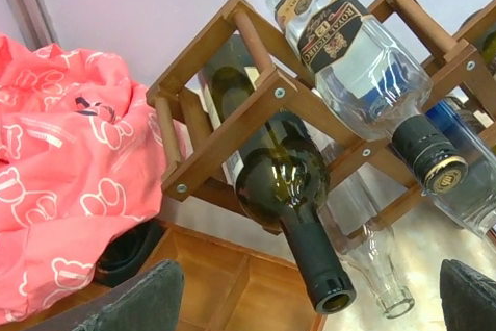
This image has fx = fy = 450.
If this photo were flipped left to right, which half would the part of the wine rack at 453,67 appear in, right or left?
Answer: left
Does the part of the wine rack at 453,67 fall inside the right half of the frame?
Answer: yes
